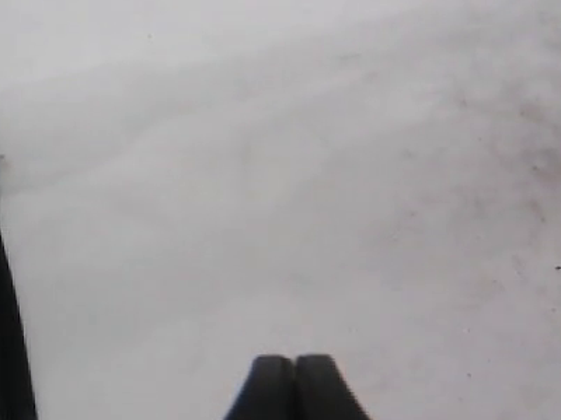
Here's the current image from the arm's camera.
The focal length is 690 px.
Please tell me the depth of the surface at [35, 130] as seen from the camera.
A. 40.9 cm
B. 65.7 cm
A.
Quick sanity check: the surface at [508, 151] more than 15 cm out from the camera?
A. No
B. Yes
B.
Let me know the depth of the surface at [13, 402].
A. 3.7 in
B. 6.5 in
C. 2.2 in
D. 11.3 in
D.
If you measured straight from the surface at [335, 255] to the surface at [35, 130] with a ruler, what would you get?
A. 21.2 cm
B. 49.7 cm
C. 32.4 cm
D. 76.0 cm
A.
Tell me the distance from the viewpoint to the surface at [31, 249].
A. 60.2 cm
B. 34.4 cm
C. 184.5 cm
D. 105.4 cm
B.
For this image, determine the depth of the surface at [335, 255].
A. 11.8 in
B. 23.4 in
A.
